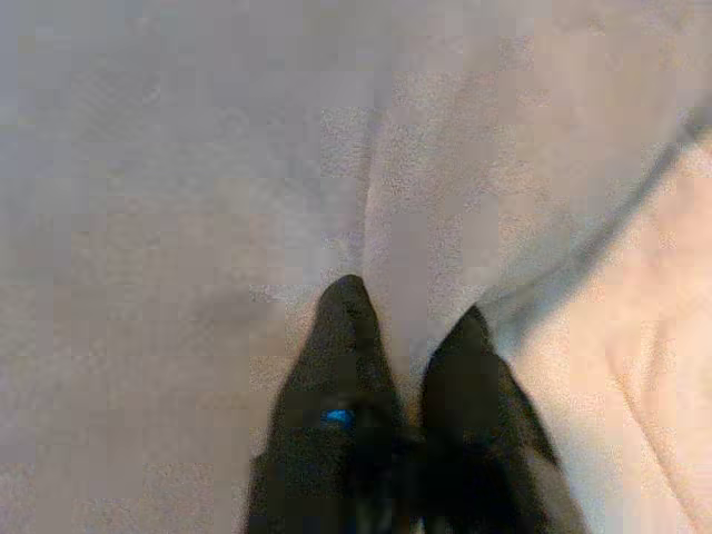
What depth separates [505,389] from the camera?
0.06 metres

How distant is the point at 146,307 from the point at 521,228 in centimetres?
7.7

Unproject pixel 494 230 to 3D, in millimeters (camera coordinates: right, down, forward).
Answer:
(23, -5, 76)

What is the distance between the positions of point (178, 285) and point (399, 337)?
0.180 ft

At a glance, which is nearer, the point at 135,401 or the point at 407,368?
the point at 407,368

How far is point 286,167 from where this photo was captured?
4.20 inches

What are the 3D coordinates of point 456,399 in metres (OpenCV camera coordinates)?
(0.014, 0.019, 0.063)

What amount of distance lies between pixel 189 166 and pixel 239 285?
3.0 centimetres

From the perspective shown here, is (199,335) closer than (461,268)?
No

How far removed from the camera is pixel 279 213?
4.17 inches

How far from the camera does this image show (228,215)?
10.4 centimetres

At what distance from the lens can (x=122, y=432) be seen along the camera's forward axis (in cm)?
8.4

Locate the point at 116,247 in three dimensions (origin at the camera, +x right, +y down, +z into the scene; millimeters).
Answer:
(-53, -3, 99)

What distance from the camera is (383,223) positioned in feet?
0.30

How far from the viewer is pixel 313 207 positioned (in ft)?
0.35

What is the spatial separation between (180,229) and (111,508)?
0.06 m

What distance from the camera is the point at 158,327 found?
0.309 feet

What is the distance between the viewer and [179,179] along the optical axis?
103 millimetres

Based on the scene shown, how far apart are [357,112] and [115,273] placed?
2.56 inches

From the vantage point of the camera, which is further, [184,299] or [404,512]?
[184,299]
